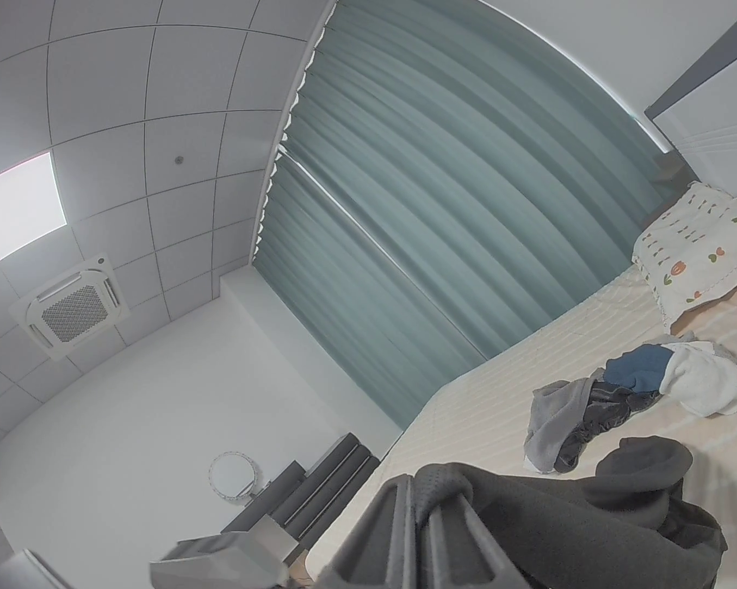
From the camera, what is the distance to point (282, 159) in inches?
99.47

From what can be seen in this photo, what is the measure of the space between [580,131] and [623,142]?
0.23m

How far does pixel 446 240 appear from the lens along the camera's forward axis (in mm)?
1836

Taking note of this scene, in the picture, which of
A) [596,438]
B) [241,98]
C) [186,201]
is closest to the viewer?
[596,438]

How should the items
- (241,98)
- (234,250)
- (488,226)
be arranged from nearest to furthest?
(488,226)
(241,98)
(234,250)

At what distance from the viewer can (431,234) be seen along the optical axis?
1892 mm

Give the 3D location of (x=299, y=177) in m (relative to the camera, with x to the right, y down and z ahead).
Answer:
(-0.626, -1.045, 2.472)

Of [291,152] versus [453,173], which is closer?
[453,173]

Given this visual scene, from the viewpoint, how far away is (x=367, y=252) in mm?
2324

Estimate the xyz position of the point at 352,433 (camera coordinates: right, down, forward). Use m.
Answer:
(-0.202, 1.508, 2.858)

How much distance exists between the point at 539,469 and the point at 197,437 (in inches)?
126.10

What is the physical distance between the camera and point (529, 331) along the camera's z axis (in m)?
1.68

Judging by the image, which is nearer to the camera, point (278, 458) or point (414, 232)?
point (414, 232)

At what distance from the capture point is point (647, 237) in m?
0.76

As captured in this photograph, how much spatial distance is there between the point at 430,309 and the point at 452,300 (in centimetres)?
21.9

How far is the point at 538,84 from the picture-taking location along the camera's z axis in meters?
1.13

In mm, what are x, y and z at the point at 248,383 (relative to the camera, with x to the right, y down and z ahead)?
(-1403, 993, 3067)

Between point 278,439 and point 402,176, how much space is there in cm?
282.3

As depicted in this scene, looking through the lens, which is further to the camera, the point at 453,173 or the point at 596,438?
the point at 453,173

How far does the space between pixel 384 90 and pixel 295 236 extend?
5.258 feet

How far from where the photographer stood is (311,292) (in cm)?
304.1

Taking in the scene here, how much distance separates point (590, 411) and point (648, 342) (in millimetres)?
264

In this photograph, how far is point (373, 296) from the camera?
2.48m
